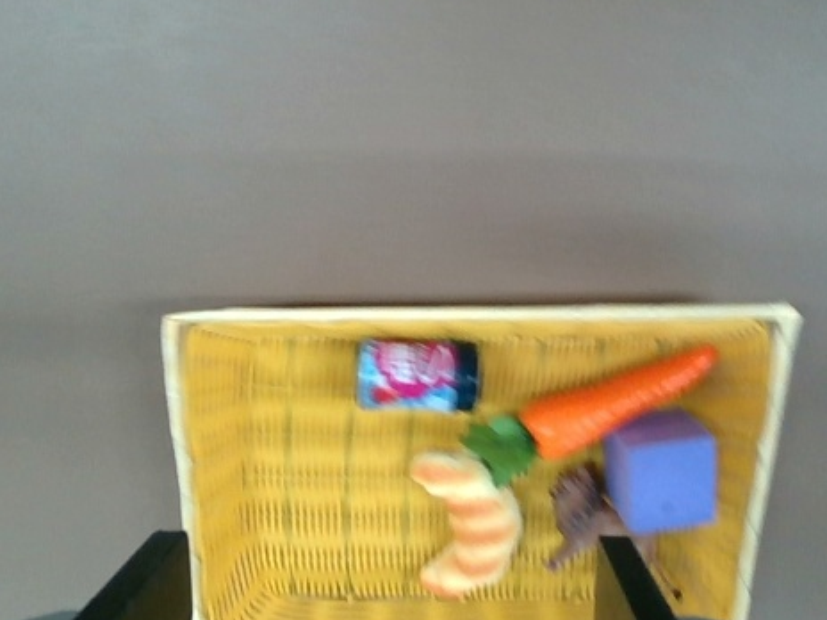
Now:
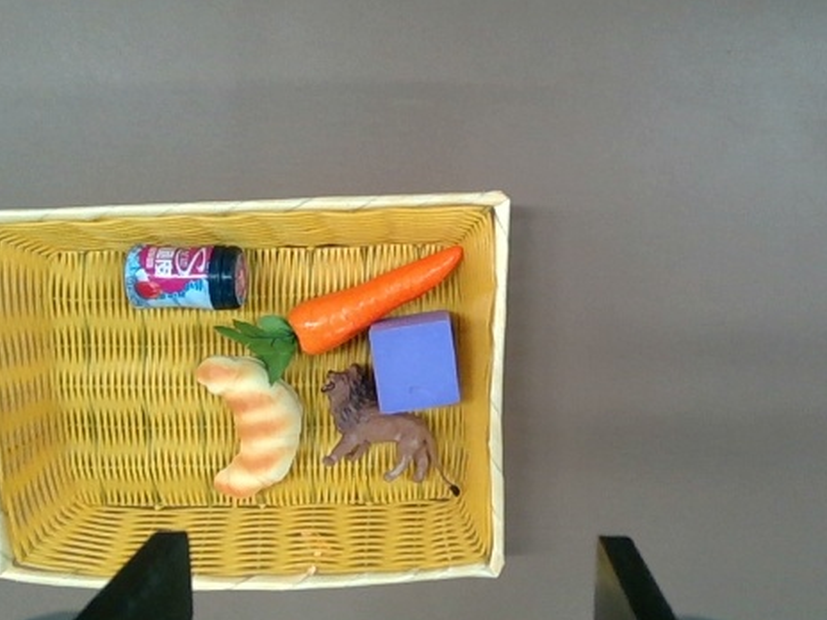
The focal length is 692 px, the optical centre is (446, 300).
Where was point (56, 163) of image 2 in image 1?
[264, 237]
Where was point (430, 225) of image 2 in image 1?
[696, 331]
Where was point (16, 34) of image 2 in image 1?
[228, 92]
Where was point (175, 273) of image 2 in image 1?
[415, 378]
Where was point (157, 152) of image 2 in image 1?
[380, 229]
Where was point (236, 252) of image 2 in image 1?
[475, 350]
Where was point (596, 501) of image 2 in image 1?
[808, 599]
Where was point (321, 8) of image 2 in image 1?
[580, 74]
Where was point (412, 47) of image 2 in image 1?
[677, 123]
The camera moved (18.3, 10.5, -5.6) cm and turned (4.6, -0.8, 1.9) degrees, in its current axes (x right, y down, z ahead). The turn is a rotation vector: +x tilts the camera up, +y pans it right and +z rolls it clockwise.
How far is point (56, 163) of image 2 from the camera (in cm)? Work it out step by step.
Same point in image 1: (264, 237)
Lens distortion: small
Without the rotation = (264, 237) rotated by (-4.6, 0.8, -1.9) degrees = (274, 299)
Disparity in x = 274 − 56 = 218 px
Pixels from centre = 274 − 446 = -172 px
Depth = (focal length × move right − pixels from centre × move ahead) ÷ disparity = (692 × 18.3 − (-172) × (-5.6)) ÷ 218 = (12663.6 − 963.2) ÷ 218 = 11700.4 ÷ 218 = 53.7 cm
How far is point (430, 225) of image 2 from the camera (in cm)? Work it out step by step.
Same point in image 1: (696, 331)
Lens distortion: small
Without the rotation = (696, 331) rotated by (-4.6, 0.8, -1.9) degrees = (710, 379)
Disparity in x = 710 − 430 = 280 px
Pixels from centre = 710 − 446 = 264 px
Depth = (focal length × move right − pixels from centre × move ahead) ÷ disparity = (692 × 18.3 − 264 × (-5.6)) ÷ 280 = (12663.6 − (-1478.4)) ÷ 280 = 14142 ÷ 280 = 50.5 cm
